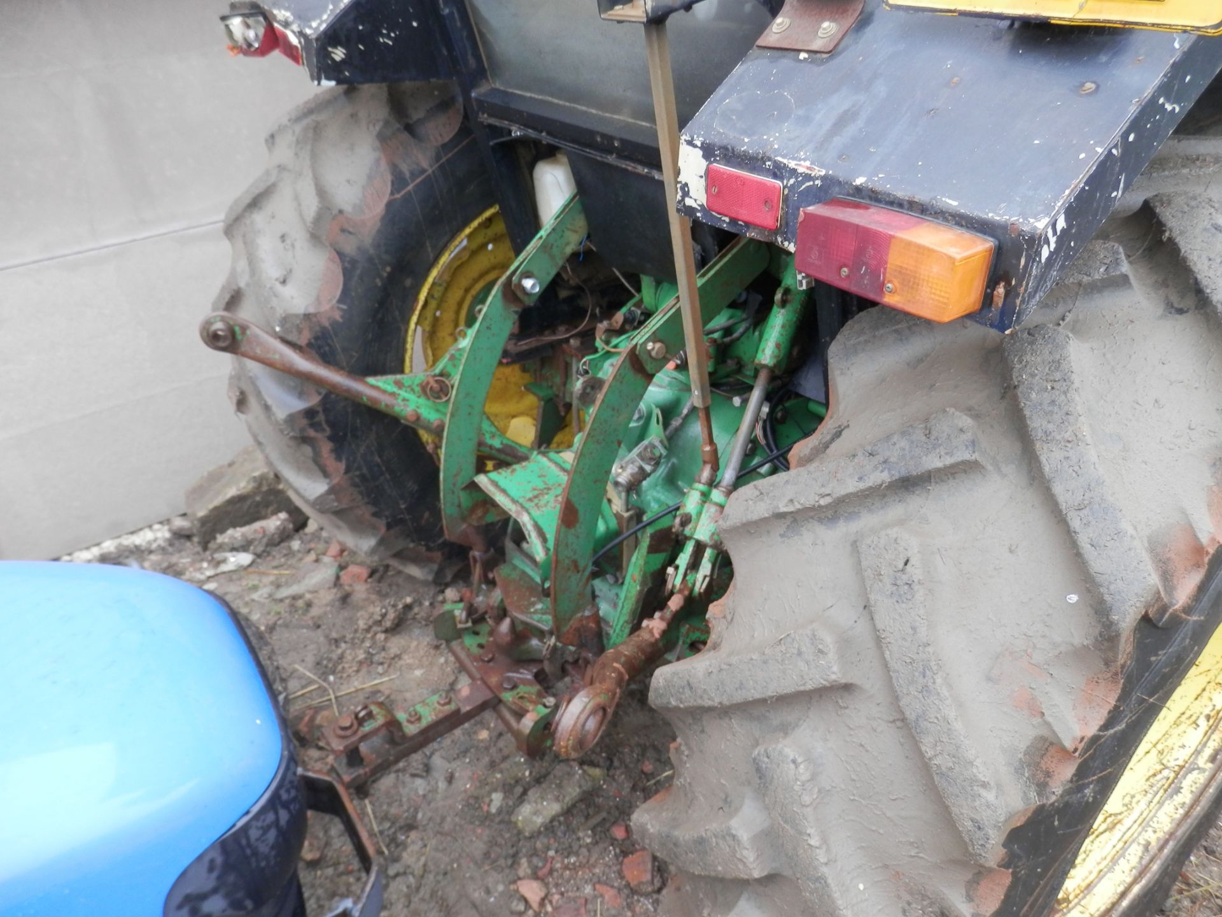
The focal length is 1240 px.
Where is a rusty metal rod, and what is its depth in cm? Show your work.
Position in the image: (682, 237)
Endpoints: (653, 25), (711, 479)
Apparent span = √((711 - 653)² + (479 - 25)²) = 458 px
True span ≈ 65.7 cm
Depth = focal length · true span / apparent span = 1240 · 65.7 / 458 = 177.9 cm
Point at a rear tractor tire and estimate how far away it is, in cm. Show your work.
Position in the image: (356, 292)
Endpoints: (337, 535), (374, 87)
Apparent span = √((374 - 337)² + (535 - 87)²) = 450 px
True span ≈ 90.1 cm
Depth = focal length · true span / apparent span = 1240 · 90.1 / 450 = 248.3 cm
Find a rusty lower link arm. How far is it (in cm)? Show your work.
Position in the image: (324, 376)
Endpoints: (202, 321), (524, 458)
Apparent span = √((524 - 202)² + (458 - 321)²) = 350 px
True span ≈ 66.0 cm
Depth = focal length · true span / apparent span = 1240 · 66.0 / 350 = 233.8 cm
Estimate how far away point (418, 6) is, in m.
2.277
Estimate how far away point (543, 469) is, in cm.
238.0
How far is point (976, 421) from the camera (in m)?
1.500
